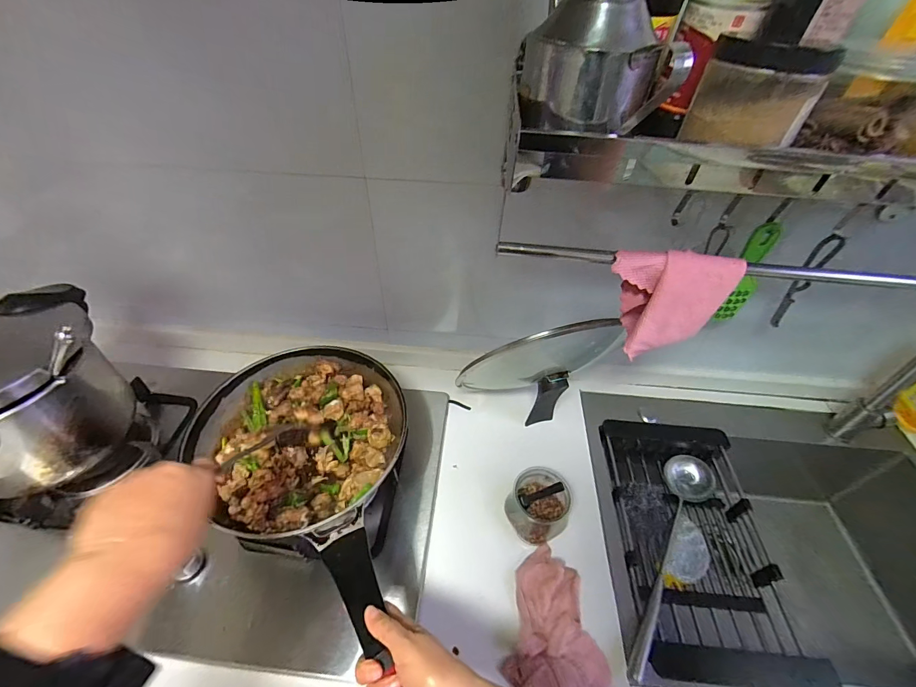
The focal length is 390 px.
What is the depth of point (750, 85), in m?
0.28
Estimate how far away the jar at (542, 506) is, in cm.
58.8
